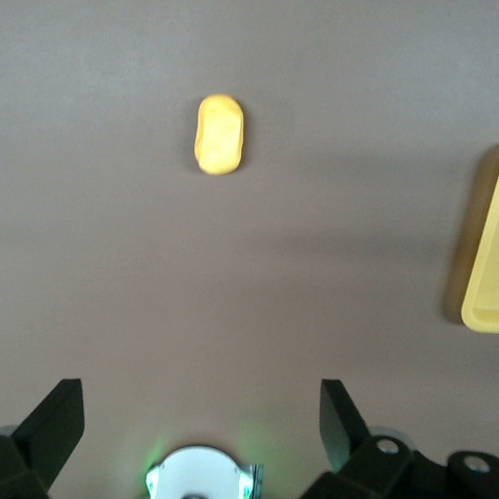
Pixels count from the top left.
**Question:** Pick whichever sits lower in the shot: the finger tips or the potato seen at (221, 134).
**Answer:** In the shot, the finger tips appear lower than the potato seen at (221, 134).

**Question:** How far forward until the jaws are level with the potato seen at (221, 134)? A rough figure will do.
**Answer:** Approx. 0.31 m.

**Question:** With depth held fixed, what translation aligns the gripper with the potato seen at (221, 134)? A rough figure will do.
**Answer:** Roughly 0.00 m to the right and 0.17 m up.

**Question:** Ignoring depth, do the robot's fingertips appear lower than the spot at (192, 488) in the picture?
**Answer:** No.

